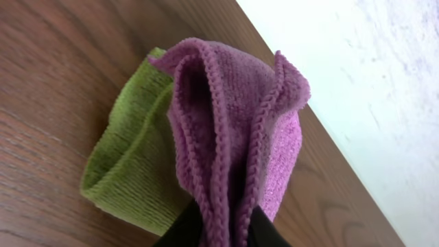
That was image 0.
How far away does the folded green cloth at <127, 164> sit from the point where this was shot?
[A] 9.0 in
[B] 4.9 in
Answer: B
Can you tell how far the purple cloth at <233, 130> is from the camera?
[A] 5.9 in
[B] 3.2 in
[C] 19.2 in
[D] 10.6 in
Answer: B
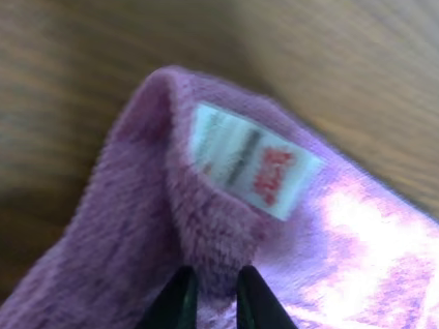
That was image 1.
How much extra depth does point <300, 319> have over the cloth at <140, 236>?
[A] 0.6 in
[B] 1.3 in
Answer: B
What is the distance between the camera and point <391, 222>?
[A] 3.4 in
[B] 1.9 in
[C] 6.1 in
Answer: C
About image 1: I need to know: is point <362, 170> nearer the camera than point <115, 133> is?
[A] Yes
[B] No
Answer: B
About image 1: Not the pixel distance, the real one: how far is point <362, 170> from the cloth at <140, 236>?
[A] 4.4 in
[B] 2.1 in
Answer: A
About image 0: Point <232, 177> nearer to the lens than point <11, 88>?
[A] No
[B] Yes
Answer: B
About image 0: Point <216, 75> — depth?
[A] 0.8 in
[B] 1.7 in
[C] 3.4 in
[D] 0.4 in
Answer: C
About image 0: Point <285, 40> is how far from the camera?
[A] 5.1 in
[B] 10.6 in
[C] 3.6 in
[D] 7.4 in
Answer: B
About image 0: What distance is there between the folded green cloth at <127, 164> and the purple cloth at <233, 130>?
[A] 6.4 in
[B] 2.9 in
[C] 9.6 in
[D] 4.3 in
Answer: B
